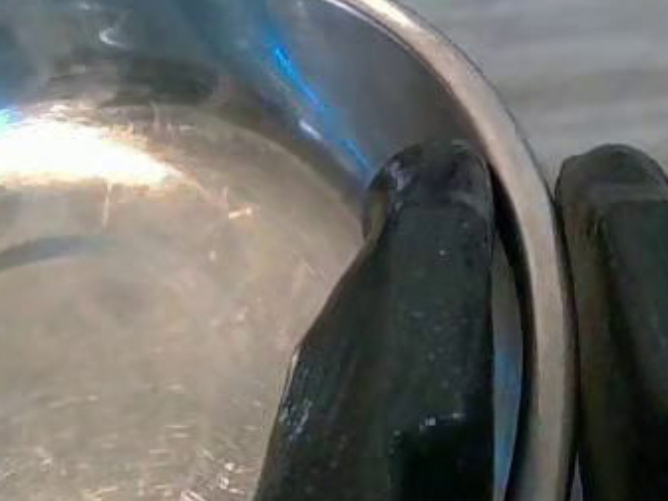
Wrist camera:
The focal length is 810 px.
Which sits closer to the camera, the surface at 116,120 or the surface at 340,382, in this frame?
the surface at 340,382
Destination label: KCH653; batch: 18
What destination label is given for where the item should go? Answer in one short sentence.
The destination label is KCH653.
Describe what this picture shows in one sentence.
A close view of two dark gripper fingers on either side of the rim of a shiny, scratched metal container that looks like a bowl or pan.
In this image, is the surface at 162,390 over 8 centimetres away from the camera? Reply YES or NO.
YES
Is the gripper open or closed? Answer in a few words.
Nearly closed, around the rim.
distance from camera to the bowl at 56,352? A rough figure will do. Say it as you would aloud.
fourteen centimetres
